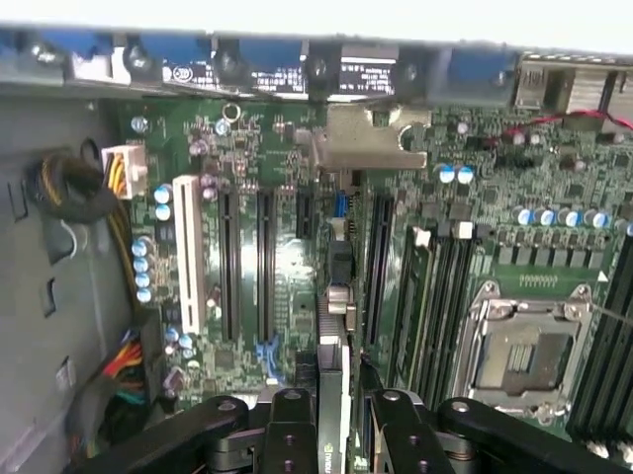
**Question:** What's the depth to the CPU socket at <523, 351> in m?
**Answer:** around 0.236 meters

**Question:** From where this photo was taken, how far away is the green motherboard at <283, 296> in m?
**Answer:** around 0.225 meters

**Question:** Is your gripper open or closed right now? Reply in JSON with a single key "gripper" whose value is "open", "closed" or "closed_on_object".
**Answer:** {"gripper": "closed_on_object"}

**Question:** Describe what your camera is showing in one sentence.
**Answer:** I'm looking into an open computer case with a green motherboard, expansion slots, a metal-framed processor socket and bundles of cable, while my black gripper reaches in from the bottom around an upright card.

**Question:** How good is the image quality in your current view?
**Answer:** The view is brightly lit but somewhat soft, so the fine print is hard to read.

